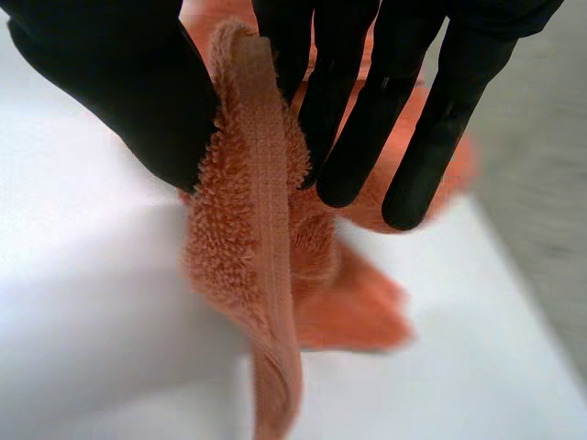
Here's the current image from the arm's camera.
camera range to the spot at pixel column 47, row 192: 11.2 inches
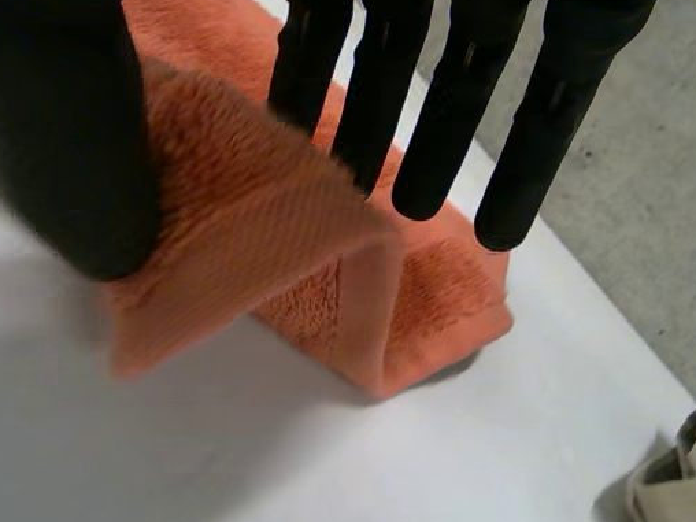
camera range to the spot at pixel column 630, row 287: 22.8 inches
